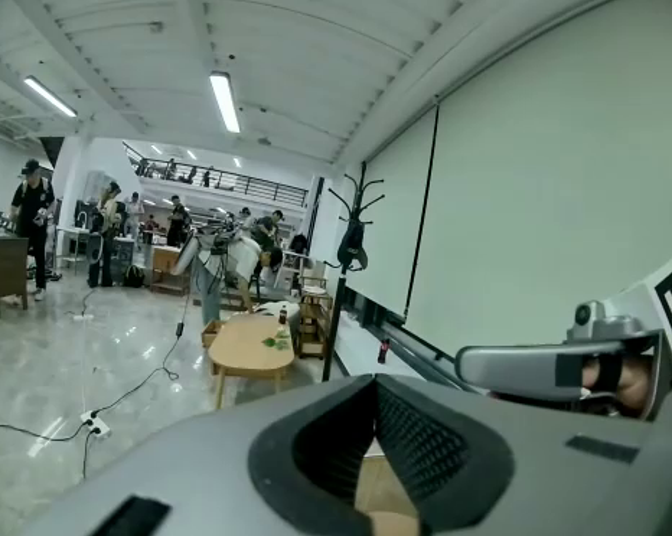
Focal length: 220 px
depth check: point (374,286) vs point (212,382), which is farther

Point (374,286), I'd say.

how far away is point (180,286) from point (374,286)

approx 11.1 ft

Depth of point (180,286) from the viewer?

11.5 ft from the camera.

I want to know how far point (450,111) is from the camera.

It's 4.2 ft away.

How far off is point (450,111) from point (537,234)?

It comes to 4.1 ft.

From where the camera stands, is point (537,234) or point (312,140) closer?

I'd say point (537,234).

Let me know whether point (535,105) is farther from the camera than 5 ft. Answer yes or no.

no

